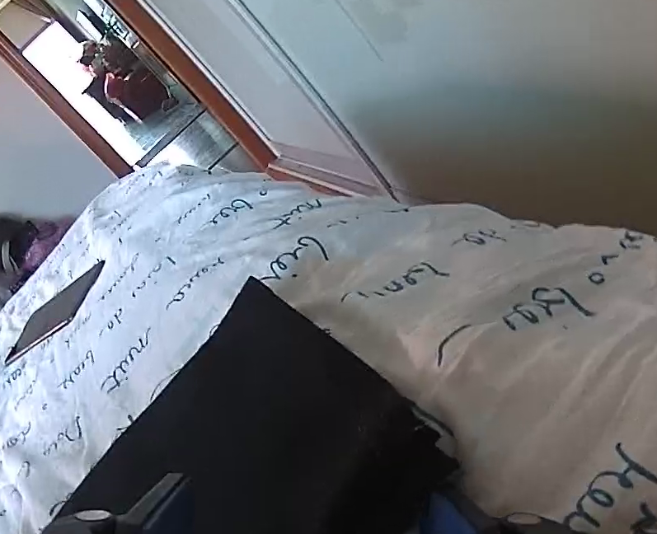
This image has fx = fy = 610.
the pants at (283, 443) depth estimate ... 160 millimetres
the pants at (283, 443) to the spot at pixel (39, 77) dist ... 2660 millimetres
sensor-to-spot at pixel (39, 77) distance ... 2355 millimetres
